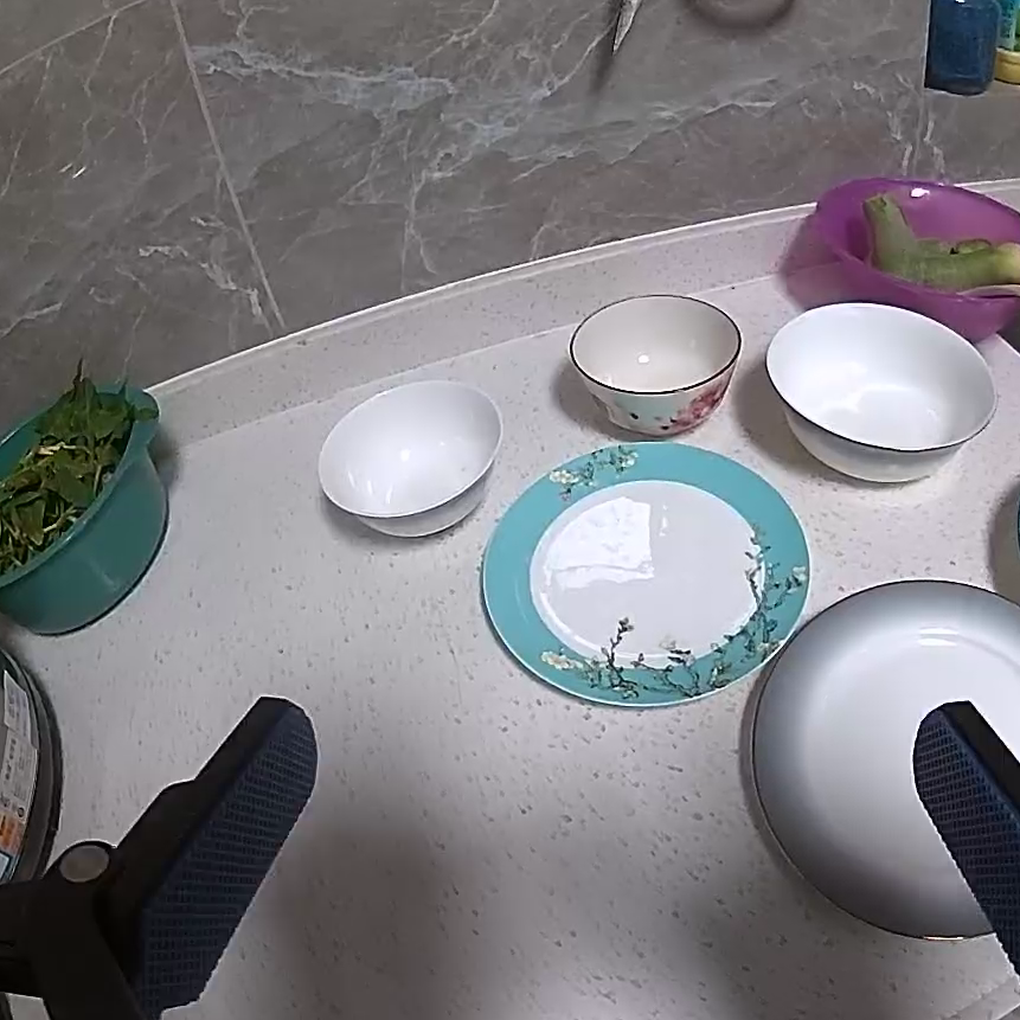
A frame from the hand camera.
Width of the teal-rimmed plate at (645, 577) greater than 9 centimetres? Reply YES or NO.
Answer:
YES.
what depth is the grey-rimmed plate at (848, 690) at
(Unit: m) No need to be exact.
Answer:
It's about 0.39 metres away.
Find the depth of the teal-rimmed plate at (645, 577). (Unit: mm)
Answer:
Somewhere near 465 millimetres.
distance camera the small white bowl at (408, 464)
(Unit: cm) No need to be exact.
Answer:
Close to 51 centimetres.
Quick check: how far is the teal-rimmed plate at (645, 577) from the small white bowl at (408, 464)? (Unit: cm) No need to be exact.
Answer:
roughly 19 centimetres
